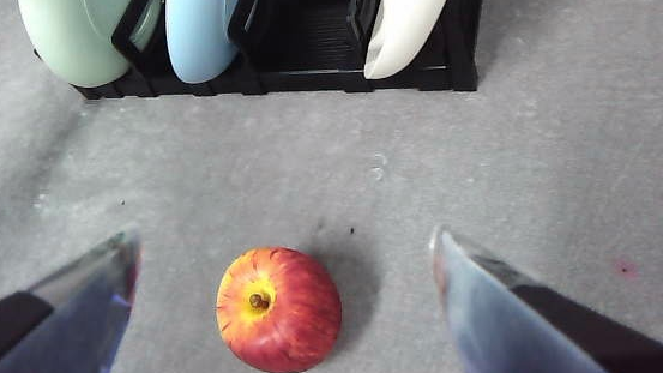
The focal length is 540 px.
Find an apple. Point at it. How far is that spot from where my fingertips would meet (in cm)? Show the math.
Where the fingertips would meet: pixel (288, 241), depth ≈ 13.4 cm
Apple: pixel (277, 304), depth ≈ 29.6 cm
Forward = object depth - fingertip depth = 29.6 - 13.4 = 16.2 cm
Right of the fingertips ≈ -0.6 cm
Down from the fingertips ≈ 6.5 cm
Straight-line distance = √(forward² + right² + down²) = √(16.2² + (-0.6)² + 6.5²) = 17.5 cm
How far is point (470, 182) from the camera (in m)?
0.353
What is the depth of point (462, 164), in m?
0.362
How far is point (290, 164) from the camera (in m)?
0.421
